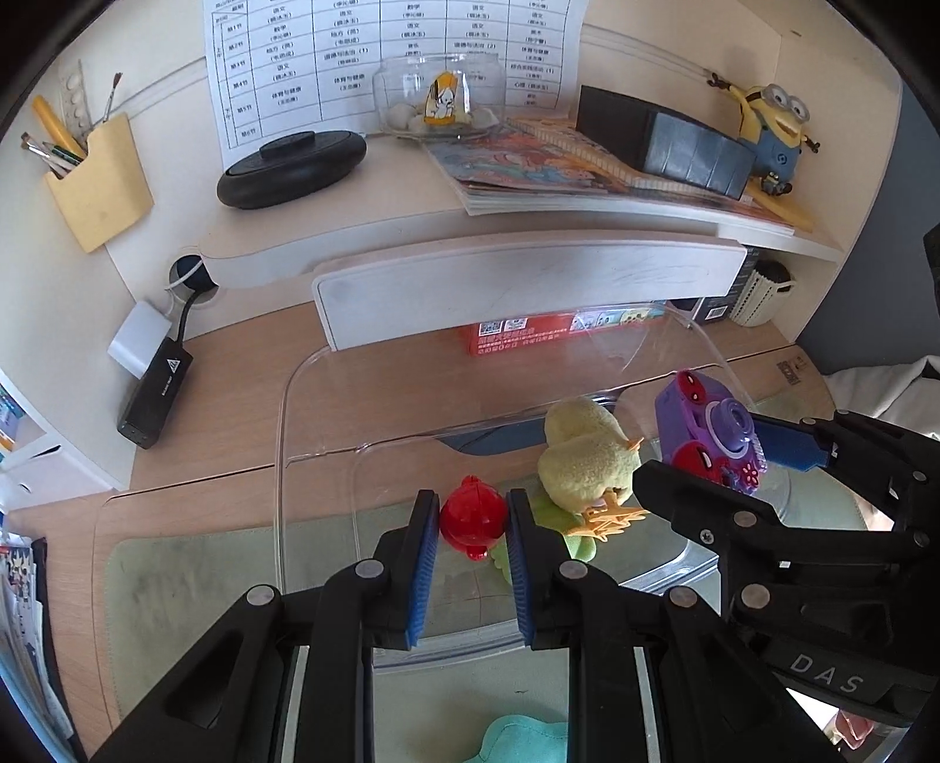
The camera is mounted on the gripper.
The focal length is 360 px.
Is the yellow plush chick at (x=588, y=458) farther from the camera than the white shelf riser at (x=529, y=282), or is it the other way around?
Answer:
The yellow plush chick
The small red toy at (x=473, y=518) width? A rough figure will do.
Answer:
2 centimetres
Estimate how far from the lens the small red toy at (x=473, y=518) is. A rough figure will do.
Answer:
10 centimetres
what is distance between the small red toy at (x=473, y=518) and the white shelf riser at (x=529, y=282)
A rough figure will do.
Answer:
10 centimetres
